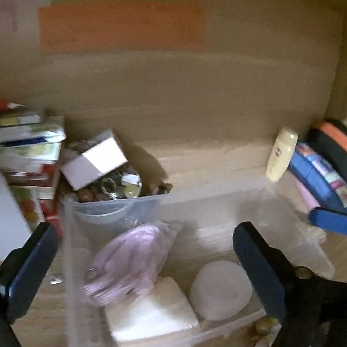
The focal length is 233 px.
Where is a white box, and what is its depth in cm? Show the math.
Position in the image: (94, 162)
Edges: (64, 175), (119, 145)
Size in pixels = √((119 - 64)² + (175 - 145)²) = 63 px
True size ≈ 7.2 cm
Depth = focal length · true size / size in pixels = 233 · 7.2 / 63 = 26.6 cm
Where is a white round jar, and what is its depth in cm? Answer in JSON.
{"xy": [220, 291], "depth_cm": 19.7}
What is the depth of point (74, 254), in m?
0.196
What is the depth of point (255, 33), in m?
0.271
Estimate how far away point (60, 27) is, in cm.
22.3
